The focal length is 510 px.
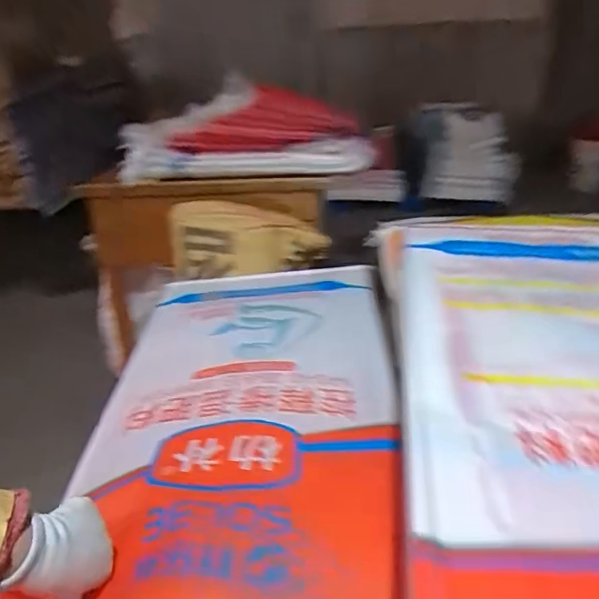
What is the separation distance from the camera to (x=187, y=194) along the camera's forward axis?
3.665ft

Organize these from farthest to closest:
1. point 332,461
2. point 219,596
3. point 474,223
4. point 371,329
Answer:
point 474,223
point 371,329
point 332,461
point 219,596

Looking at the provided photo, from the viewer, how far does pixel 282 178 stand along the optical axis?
113.3 centimetres

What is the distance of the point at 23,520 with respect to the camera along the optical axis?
429 millimetres

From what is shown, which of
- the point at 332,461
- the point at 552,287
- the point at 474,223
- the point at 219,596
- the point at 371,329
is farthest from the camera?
the point at 474,223

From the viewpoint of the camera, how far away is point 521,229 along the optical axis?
87.7cm

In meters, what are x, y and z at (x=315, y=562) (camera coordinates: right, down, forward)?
(0.015, 0.245, 0.471)

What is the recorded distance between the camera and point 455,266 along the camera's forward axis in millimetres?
763

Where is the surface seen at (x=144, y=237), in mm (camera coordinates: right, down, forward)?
(-316, -126, 1031)

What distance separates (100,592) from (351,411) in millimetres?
342

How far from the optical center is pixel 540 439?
44.8 centimetres

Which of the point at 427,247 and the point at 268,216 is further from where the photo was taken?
the point at 268,216

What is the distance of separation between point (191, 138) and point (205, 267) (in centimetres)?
29.5

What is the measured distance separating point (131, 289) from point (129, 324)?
0.09 meters

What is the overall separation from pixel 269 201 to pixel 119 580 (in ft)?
2.75

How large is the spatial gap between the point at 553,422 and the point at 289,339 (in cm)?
45.2

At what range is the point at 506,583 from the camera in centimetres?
33.5

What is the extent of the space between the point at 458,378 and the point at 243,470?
0.25m

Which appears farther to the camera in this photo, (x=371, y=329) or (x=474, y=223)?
(x=474, y=223)

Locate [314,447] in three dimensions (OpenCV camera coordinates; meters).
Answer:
(0.018, 0.174, 0.596)

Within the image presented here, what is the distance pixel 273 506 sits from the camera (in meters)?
0.51

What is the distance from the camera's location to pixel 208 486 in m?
0.53

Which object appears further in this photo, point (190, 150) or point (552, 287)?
point (190, 150)
